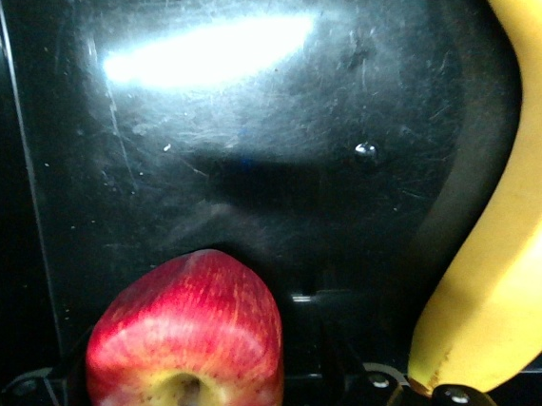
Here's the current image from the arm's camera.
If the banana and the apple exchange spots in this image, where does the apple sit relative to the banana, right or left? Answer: right
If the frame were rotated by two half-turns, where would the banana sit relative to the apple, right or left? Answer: right
